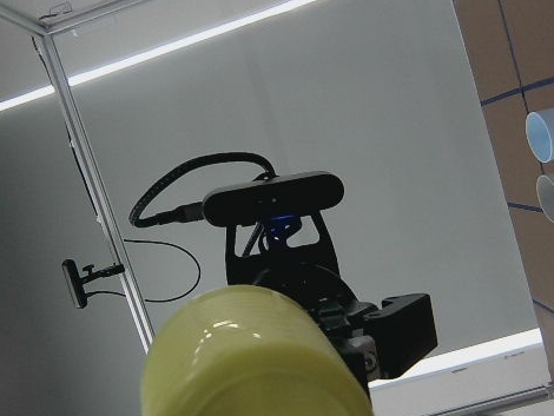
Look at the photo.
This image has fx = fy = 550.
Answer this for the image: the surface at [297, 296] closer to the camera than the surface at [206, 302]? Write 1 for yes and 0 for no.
0

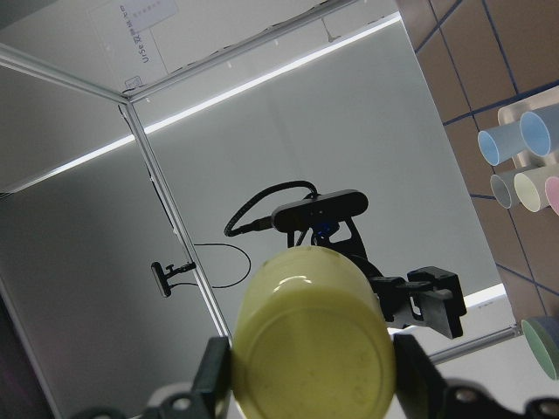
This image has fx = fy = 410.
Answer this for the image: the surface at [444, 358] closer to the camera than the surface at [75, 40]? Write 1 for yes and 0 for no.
1

